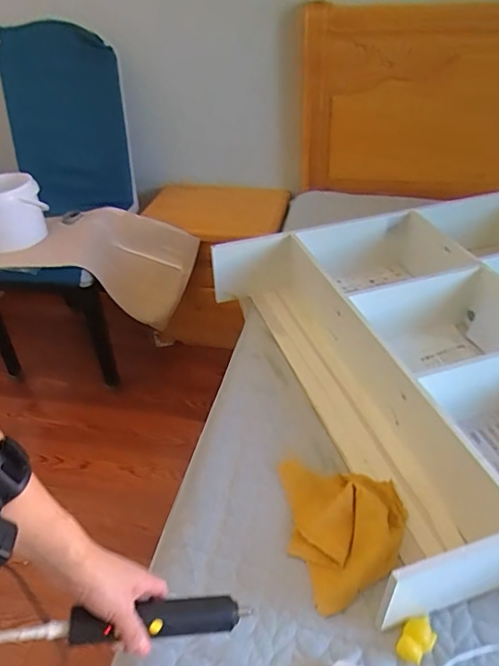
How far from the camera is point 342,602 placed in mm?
640

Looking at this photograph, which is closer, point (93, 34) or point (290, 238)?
point (290, 238)

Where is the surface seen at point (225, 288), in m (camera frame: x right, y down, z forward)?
(-0.054, -0.101, 1.171)

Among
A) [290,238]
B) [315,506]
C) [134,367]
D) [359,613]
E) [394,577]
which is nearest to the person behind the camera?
[394,577]

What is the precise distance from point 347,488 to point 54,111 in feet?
4.64

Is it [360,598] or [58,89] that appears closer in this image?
[360,598]

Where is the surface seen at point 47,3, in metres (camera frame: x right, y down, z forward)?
(-0.557, -0.908, 1.460)

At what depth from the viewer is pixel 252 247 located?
1116 mm

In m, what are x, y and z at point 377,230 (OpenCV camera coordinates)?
(0.302, -0.240, 1.202)

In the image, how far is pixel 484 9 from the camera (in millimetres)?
1152

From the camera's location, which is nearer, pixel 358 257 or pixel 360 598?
pixel 360 598

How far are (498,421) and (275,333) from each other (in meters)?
0.47

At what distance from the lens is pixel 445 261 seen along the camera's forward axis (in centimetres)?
112.8

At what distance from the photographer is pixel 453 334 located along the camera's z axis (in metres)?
1.01

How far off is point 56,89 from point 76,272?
2.008 ft

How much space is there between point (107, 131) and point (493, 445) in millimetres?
1319

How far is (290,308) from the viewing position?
1092mm

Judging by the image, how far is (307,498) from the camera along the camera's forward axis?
0.74 m

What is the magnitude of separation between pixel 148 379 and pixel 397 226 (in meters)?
0.91

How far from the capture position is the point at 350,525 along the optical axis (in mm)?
693

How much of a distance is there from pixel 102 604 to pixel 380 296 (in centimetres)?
76.3

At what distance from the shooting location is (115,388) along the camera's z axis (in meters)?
1.60

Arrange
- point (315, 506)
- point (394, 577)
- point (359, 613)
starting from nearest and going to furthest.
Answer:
point (394, 577) → point (359, 613) → point (315, 506)
